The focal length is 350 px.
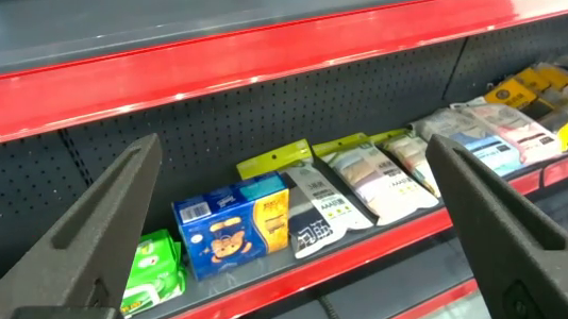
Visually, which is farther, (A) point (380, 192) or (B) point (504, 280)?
(A) point (380, 192)

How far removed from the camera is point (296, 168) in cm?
68.7

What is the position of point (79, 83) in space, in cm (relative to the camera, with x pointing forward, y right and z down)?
(22.4, -13.6, -5.0)

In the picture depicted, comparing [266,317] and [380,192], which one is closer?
[380,192]

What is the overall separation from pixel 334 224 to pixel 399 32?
357 mm

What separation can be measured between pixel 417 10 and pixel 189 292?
0.485 meters

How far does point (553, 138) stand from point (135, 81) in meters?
0.868

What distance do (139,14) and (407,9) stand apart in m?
0.226

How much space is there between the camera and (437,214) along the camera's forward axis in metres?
0.661

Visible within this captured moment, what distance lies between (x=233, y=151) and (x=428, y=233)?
0.409 metres

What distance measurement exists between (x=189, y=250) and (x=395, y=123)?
23.01 inches

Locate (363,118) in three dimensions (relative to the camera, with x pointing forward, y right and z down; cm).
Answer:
(80.0, 18.0, -9.3)

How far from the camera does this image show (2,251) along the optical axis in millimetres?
601

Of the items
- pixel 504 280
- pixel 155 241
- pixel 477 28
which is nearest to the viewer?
pixel 504 280

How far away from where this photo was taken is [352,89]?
73.9cm

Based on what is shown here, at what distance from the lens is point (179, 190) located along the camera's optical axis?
0.685 meters

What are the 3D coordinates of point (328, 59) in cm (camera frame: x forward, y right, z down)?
(29.1, 3.7, -8.4)

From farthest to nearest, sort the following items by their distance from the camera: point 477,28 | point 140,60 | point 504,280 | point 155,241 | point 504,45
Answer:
point 504,45 > point 155,241 > point 477,28 > point 140,60 > point 504,280

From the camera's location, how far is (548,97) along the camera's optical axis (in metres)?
0.858

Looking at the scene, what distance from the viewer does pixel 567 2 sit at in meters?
0.386

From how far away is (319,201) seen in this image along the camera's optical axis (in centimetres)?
62.2

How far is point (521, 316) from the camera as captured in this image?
84mm

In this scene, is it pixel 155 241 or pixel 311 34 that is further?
pixel 155 241
